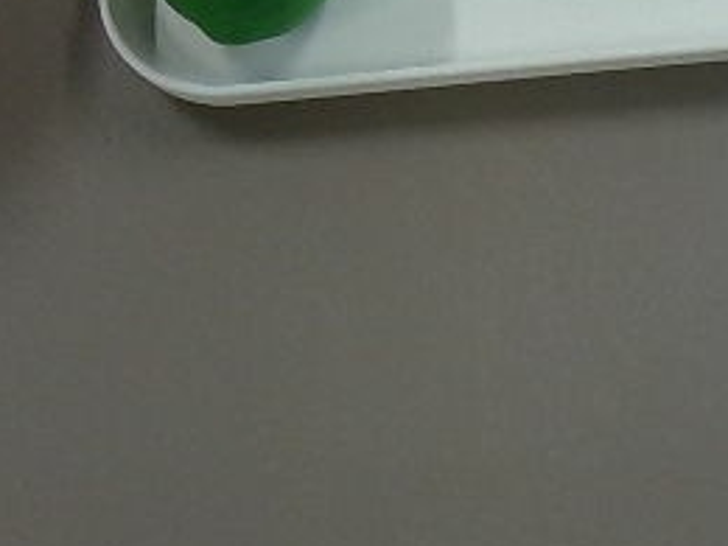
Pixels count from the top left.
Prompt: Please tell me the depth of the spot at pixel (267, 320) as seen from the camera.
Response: ~335 millimetres

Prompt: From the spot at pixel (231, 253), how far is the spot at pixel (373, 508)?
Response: ~77 millimetres

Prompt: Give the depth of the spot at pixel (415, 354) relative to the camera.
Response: ~327 millimetres

